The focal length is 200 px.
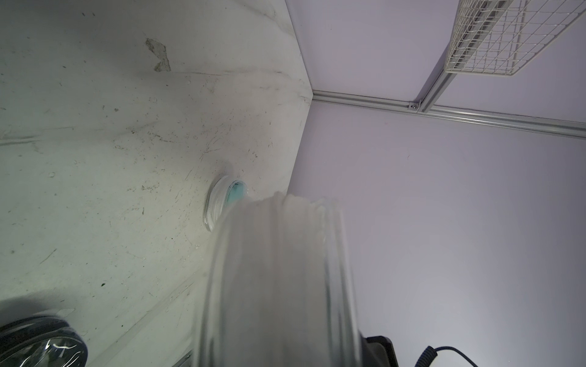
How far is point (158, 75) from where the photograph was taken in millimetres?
231

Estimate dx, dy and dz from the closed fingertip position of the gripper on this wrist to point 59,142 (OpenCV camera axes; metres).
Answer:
(-0.187, -0.080, 0.073)

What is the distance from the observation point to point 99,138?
0.192m

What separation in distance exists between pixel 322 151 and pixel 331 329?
31.35 inches

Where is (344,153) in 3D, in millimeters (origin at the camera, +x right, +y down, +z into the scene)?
(217, -98, 795)

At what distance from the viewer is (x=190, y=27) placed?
0.253 metres

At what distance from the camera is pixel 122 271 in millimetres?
243

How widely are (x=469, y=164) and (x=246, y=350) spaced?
86.4 centimetres

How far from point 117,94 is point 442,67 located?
0.683 meters

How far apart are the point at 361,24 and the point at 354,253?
0.649 metres

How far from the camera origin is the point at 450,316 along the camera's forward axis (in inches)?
25.18

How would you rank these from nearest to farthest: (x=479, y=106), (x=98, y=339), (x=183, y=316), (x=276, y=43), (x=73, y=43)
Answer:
(x=73, y=43) → (x=98, y=339) → (x=183, y=316) → (x=276, y=43) → (x=479, y=106)

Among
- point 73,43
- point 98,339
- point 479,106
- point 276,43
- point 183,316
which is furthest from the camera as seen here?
point 479,106

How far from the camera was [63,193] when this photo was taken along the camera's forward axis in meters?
0.178

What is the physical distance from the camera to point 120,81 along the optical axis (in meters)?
0.198

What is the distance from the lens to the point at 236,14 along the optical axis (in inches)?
12.61

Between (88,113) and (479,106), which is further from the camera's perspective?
(479,106)

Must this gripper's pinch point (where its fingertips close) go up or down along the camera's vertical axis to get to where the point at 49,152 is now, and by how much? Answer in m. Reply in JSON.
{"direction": "up", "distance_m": 0.072}

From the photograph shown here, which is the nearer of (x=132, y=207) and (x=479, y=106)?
(x=132, y=207)

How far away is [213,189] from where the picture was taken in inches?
13.89

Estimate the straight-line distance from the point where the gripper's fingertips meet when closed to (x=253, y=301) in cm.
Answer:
5.0

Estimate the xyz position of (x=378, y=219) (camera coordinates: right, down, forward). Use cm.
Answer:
(32.0, 12.9, 73.4)

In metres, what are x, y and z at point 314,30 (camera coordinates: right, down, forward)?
(0.069, -0.372, 0.544)

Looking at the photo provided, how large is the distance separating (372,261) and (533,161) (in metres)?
0.559

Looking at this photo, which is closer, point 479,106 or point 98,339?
point 98,339

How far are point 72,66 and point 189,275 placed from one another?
30.9 centimetres

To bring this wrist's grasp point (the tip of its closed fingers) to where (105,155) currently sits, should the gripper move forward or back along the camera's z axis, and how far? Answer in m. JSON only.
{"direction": "forward", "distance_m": 0.105}
